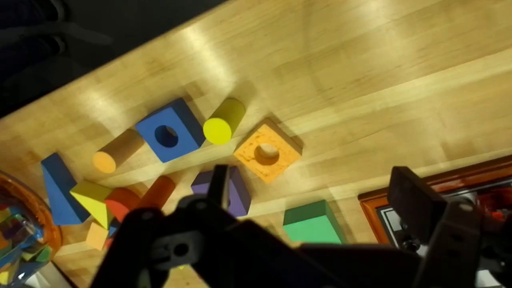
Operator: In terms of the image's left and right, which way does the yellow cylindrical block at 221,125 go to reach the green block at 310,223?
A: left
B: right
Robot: B
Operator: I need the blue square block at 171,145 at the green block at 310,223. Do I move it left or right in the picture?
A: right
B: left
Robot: A
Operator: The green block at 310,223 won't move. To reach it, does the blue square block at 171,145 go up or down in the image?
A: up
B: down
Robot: B
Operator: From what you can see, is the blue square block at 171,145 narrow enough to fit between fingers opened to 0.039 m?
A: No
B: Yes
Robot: A
